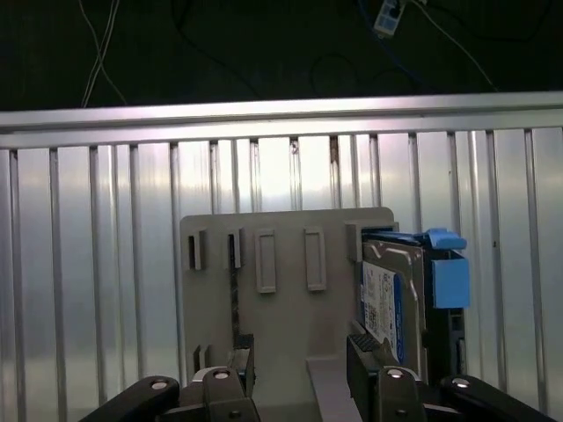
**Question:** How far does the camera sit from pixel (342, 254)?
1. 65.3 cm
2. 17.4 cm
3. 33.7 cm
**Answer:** 3

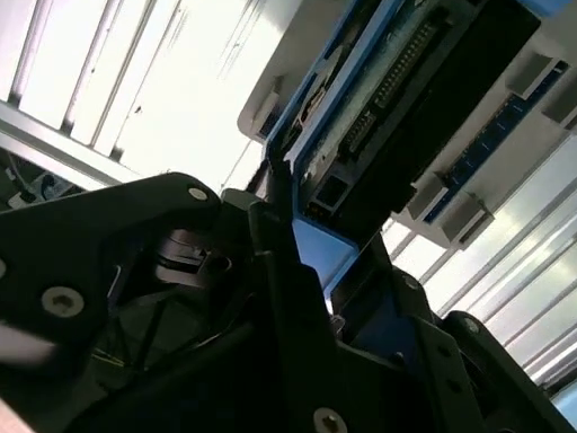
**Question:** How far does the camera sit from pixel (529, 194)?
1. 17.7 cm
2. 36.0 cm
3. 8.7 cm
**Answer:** 2

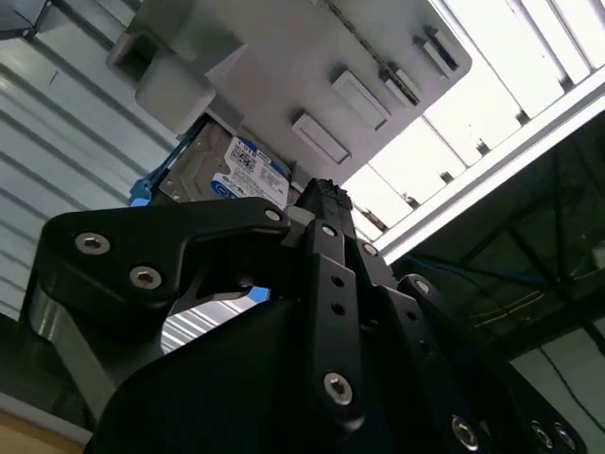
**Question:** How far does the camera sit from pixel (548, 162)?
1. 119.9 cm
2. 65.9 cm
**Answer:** 1

